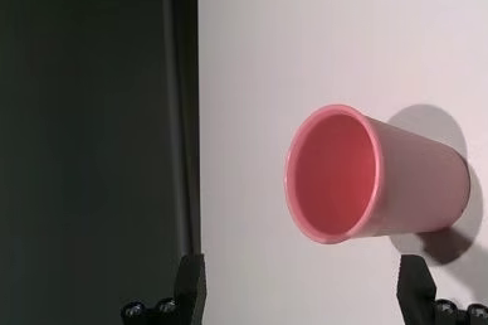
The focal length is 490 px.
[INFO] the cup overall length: 4 inches
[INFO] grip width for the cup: 2 inches
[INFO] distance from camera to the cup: 11 inches
